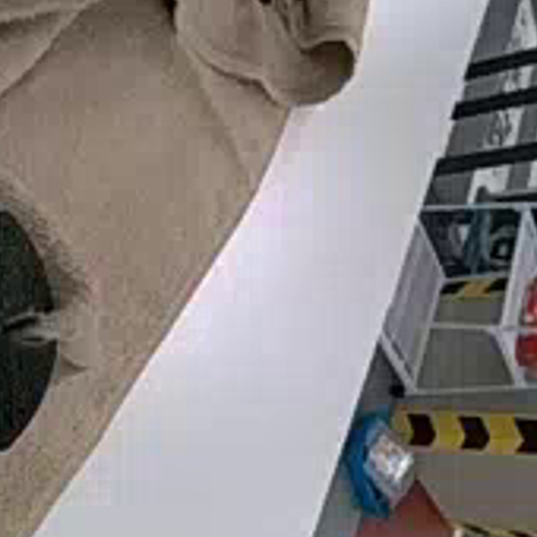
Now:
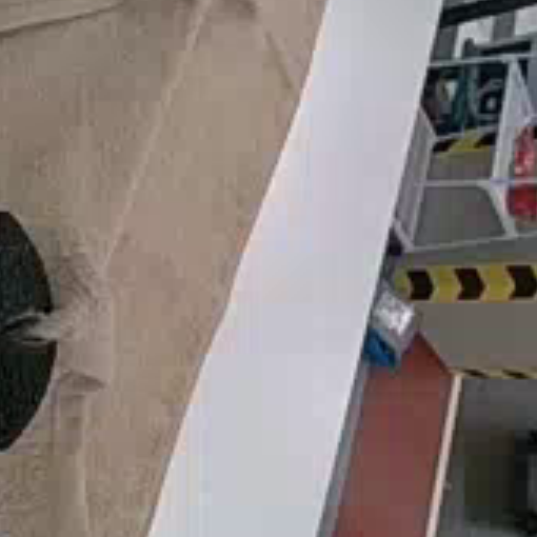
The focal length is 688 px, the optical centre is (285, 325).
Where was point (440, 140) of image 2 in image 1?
[450, 282]
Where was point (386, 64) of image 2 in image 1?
[374, 187]
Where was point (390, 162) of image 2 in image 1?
[371, 299]
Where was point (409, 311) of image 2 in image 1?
[407, 457]
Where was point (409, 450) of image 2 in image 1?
out of view
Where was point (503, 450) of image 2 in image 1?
out of view
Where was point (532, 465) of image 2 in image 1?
out of view
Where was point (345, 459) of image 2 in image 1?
out of view
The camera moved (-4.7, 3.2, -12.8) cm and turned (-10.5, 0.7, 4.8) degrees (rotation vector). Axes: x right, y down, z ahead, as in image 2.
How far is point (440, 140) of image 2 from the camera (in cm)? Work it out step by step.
In image 1: (450, 282)
Lens distortion: small
Corrected for the turn = (450, 282) rotated by (10.5, -0.7, -4.8) degrees = (436, 139)
Shift in x = 436 − 440 = -4 px, too small to triangulate
Estimated depth ≈ 280.7 cm
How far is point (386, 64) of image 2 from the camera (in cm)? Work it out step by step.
In image 1: (374, 187)
Lens distortion: small
Corrected for the turn = (374, 187) rotated by (10.5, -0.7, -4.8) degrees = (352, 42)
Shift in x = 352 − 386 = -34 px
Pixels from centre = 352 − 285 = 67 px
Depth = (focal length × move right − pixels from centre × move ahead) ÷ shift = (688 × (-4.7) − 67 × (-12.8)) ÷ (-34) = (-3233.6 − (-857.6)) ÷ (-34) = -2376 ÷ (-34) = 69.9 cm
